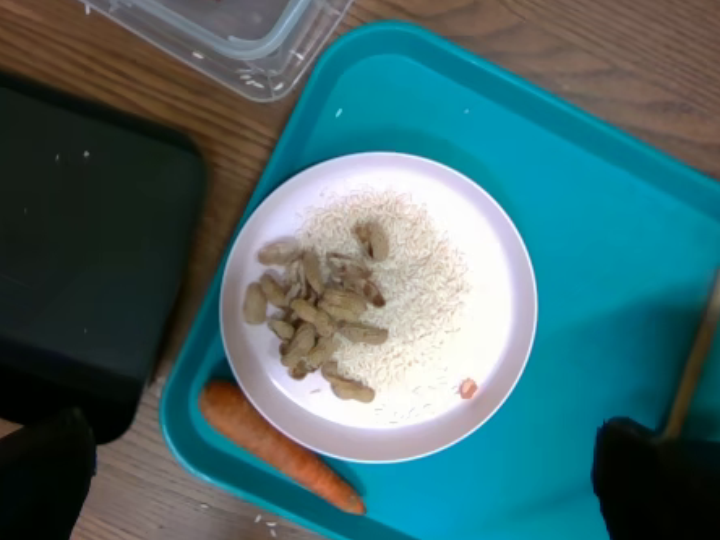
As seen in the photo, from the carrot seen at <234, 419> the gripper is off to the right.
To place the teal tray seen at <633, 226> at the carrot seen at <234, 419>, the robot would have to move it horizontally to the left in the image.
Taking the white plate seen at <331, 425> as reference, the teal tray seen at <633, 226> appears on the right side in the photo.
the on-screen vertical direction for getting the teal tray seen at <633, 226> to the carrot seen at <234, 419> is down
